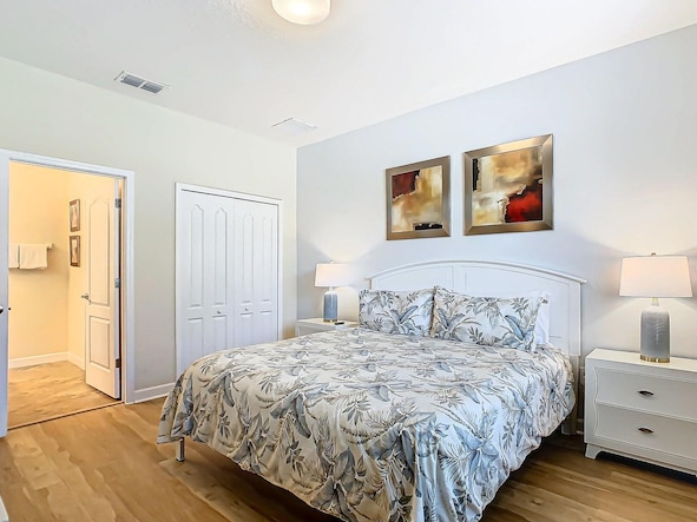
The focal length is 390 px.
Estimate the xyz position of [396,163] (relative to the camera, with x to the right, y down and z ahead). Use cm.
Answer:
(49, -99, 399)

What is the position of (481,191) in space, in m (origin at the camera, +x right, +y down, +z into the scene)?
(1.15, -0.60, 3.37)

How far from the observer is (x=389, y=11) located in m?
2.32

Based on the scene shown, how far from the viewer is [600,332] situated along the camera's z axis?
274cm

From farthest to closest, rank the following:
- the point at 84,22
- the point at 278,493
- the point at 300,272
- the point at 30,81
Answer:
the point at 300,272 → the point at 30,81 → the point at 84,22 → the point at 278,493

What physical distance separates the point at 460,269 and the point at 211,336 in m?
2.62

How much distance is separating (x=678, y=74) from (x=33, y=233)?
6719 mm

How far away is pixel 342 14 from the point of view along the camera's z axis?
235 cm

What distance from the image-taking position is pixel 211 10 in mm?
2338

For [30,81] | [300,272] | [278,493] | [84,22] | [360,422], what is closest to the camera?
[360,422]

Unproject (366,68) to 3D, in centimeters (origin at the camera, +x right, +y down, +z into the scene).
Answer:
(13, -144, 297)

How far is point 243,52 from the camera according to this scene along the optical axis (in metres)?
2.78

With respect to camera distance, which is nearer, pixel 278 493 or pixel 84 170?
pixel 278 493

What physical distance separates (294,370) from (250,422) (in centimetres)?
32

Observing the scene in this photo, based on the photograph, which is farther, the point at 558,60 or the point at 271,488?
the point at 558,60

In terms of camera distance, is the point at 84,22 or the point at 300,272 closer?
the point at 84,22

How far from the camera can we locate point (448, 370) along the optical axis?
6.81 feet

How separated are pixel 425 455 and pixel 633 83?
2853 millimetres

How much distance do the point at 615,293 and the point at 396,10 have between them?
7.70ft

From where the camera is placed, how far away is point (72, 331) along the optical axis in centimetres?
519

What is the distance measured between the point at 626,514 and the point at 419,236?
2.51 m

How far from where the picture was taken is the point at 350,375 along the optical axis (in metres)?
1.98

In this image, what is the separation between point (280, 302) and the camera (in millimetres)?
4812
